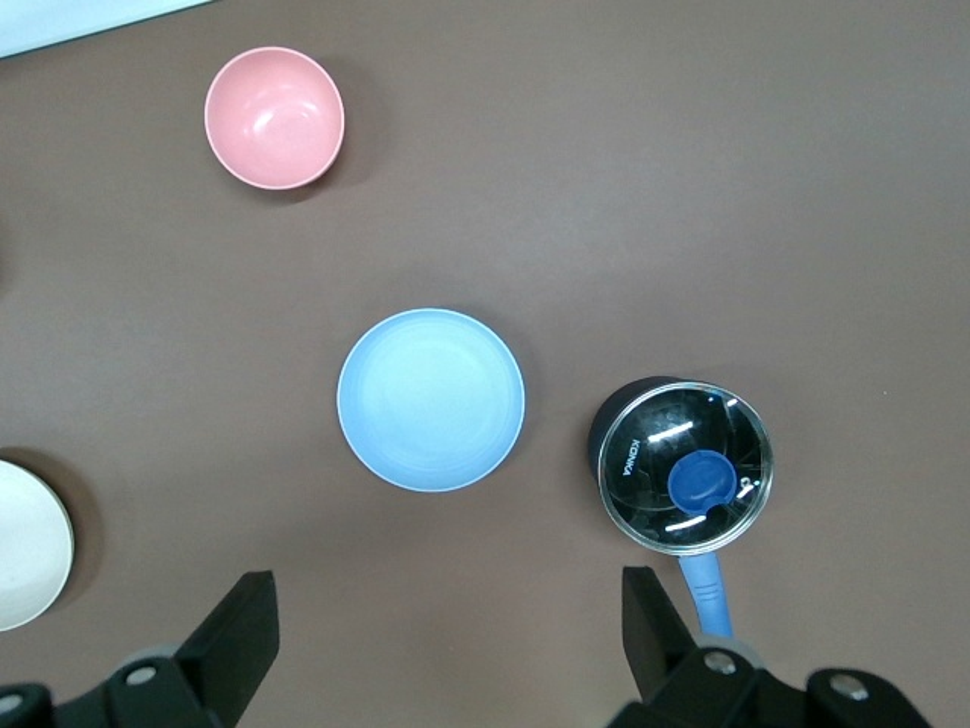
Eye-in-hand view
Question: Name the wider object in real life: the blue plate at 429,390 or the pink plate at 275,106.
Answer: blue plate

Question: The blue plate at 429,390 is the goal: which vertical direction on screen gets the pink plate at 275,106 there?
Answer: down

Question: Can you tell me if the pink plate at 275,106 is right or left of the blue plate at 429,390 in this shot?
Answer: left

